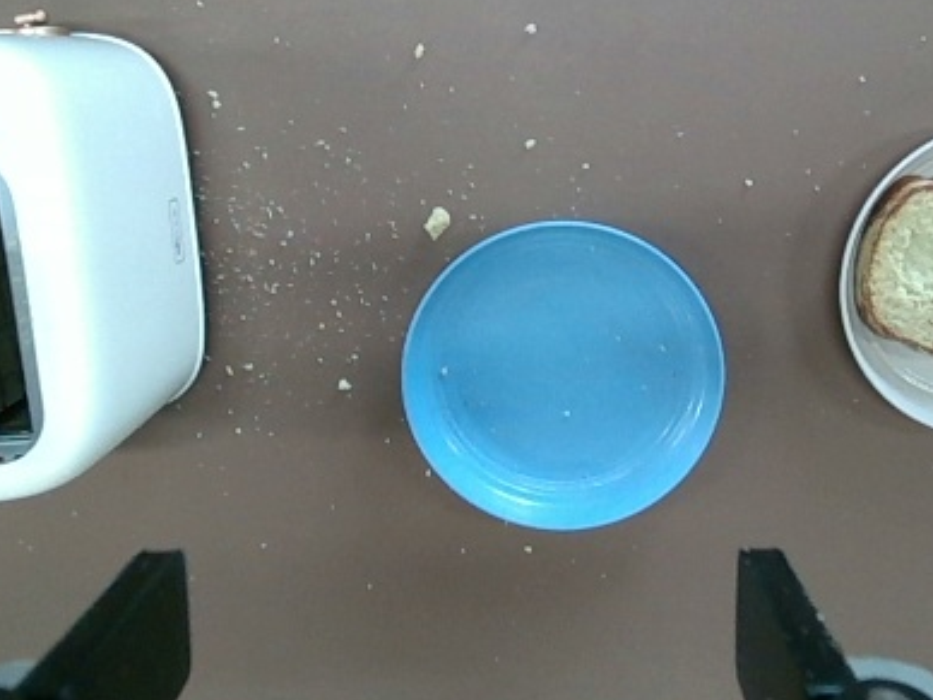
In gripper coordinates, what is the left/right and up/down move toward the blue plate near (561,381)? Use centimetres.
right: 3 cm and down: 8 cm

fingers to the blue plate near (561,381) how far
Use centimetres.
43 cm

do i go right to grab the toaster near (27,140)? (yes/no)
no

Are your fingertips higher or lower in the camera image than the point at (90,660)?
higher

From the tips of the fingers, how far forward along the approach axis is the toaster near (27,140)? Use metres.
0.26 m

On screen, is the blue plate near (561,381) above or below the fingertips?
above

